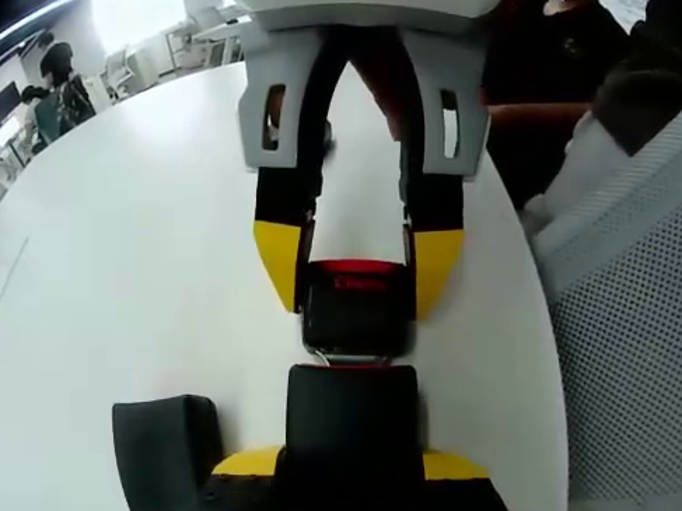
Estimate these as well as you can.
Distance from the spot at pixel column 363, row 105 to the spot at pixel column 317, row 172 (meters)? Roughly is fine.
Approx. 0.22 meters
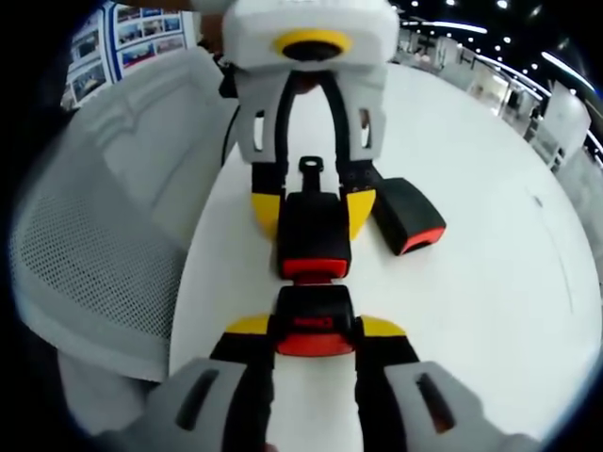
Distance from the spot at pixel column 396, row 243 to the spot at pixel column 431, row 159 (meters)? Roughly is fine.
Approx. 0.18 meters
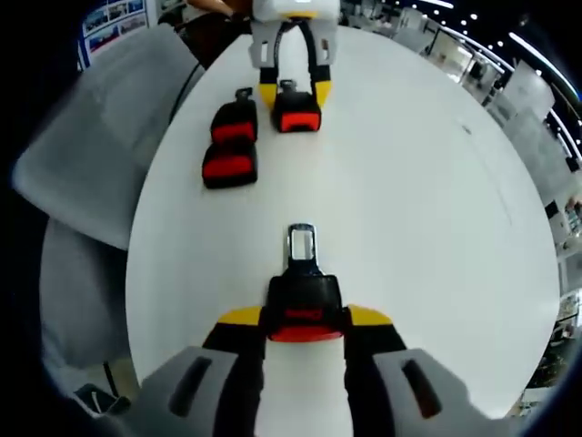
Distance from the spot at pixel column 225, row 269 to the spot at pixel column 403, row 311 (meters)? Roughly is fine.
Approx. 0.16 meters
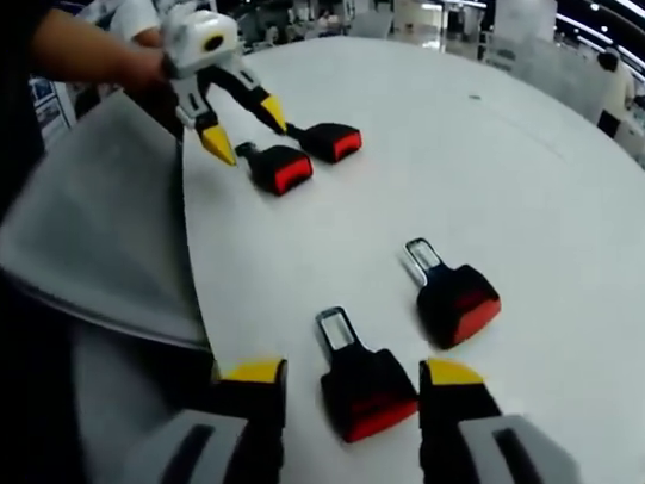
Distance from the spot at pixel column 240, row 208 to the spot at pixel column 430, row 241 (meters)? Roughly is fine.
Approx. 0.20 meters
